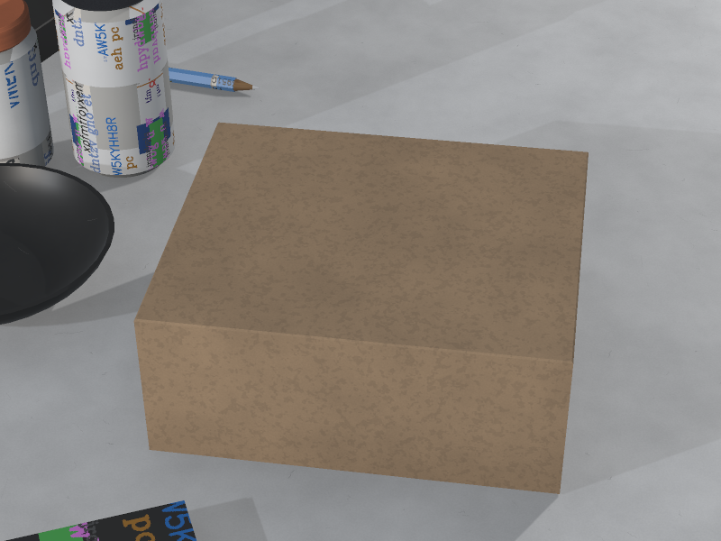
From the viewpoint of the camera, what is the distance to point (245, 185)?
0.789 m

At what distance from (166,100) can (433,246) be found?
9.84 inches

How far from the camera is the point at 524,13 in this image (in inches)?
43.37

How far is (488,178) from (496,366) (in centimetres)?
13.7

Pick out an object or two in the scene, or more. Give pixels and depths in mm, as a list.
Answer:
- box (369, 307): 711 mm

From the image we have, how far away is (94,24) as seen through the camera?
2.856 ft

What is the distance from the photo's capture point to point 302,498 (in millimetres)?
730

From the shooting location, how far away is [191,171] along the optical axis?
945mm

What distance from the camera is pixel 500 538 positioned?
0.709 meters

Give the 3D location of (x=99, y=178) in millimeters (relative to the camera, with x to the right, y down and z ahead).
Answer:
(-157, -56, 940)

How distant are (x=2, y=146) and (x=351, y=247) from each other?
0.885 feet

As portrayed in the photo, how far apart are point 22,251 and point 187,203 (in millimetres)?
145

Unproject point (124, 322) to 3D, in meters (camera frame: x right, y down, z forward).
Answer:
(-0.126, 0.028, 0.832)

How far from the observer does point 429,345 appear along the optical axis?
0.689 m

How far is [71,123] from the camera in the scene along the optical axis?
3.048ft

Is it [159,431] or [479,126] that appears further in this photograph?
[479,126]

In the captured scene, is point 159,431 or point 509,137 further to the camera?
point 509,137

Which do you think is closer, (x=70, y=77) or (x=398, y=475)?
(x=398, y=475)
